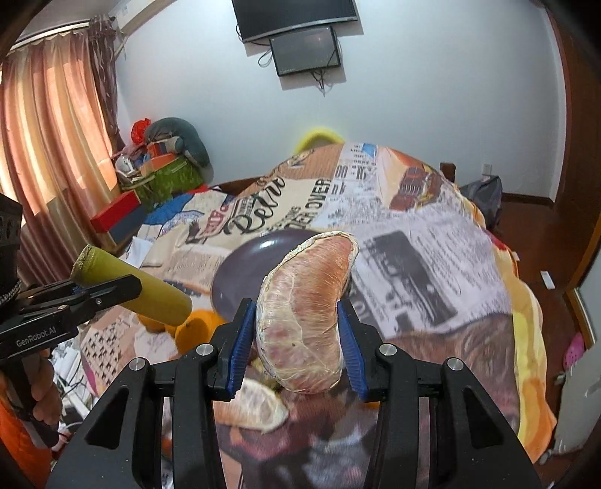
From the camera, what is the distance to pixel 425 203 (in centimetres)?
41.5

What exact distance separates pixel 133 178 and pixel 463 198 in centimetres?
195.5

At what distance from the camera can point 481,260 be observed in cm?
27.3

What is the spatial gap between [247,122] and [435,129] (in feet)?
4.21

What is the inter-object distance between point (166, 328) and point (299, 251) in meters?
0.23

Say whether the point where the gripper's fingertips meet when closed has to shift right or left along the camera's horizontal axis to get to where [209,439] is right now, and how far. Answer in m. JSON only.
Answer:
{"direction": "left", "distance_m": 0.023}

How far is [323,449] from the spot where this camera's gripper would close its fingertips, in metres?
0.13

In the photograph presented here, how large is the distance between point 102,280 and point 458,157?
181.1 centimetres

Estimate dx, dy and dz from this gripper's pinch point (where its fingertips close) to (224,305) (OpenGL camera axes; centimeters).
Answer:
(-9.3, -3.7, -16.4)

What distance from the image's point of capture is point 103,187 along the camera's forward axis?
1.28 metres

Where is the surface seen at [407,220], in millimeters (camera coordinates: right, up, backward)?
(205, 53, -383)

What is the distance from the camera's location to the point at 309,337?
0.10 meters

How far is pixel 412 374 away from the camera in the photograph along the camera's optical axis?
6.1 cm

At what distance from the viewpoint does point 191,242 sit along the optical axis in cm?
43.9

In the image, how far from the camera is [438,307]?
0.779 feet

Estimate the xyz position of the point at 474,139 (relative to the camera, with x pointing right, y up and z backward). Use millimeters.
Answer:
(1238, 753, -1091)

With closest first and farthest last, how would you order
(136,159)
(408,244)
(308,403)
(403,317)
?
1. (308,403)
2. (403,317)
3. (408,244)
4. (136,159)

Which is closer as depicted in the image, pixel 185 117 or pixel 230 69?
pixel 230 69

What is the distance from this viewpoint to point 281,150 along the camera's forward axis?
152.9cm

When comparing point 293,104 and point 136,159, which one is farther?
point 136,159

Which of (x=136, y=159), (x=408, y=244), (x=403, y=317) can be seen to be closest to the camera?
(x=403, y=317)

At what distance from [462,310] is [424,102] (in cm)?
144.1

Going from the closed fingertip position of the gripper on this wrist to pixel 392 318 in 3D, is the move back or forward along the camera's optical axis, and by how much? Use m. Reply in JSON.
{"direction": "forward", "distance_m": 0.103}

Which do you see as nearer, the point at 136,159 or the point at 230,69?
the point at 230,69

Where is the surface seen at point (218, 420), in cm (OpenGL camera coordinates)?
(-6.9, -15.8, -16.4)

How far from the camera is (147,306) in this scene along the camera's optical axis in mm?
152

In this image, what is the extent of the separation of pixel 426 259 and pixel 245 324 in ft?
0.96
